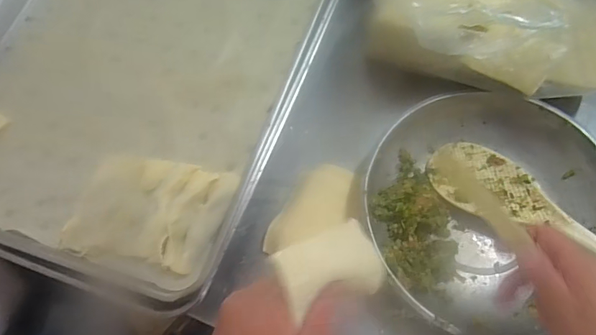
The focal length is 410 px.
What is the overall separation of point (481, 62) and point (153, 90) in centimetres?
37.2

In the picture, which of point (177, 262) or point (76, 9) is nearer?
point (177, 262)

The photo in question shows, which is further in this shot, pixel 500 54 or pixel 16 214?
pixel 16 214

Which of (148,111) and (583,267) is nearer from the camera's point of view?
(583,267)

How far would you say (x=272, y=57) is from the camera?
1.577 feet

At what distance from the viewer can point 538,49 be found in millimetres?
376

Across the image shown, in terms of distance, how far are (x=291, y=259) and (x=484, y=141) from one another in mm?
325

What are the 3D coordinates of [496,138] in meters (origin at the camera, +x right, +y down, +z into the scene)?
(0.225, -0.033, 0.449)

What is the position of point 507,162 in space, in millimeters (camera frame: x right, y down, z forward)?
(223, -6, 419)

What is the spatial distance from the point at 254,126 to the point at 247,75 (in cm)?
6.9

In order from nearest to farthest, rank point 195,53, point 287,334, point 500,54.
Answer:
point 287,334
point 500,54
point 195,53

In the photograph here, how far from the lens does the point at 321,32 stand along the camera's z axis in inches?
19.33

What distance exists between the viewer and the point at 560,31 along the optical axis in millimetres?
371

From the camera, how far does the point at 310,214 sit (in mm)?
439

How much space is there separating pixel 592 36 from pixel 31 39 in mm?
663

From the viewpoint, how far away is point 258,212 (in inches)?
18.28

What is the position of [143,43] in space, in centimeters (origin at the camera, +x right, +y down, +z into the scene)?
(-19.3, -15.6, 53.8)

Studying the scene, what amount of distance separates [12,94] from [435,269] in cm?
54.2

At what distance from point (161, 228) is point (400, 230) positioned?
0.756ft

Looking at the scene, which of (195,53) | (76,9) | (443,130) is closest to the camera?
(443,130)

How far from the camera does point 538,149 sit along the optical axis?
42.9 centimetres

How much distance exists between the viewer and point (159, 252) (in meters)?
0.391

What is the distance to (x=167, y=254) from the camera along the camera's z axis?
38.8 centimetres
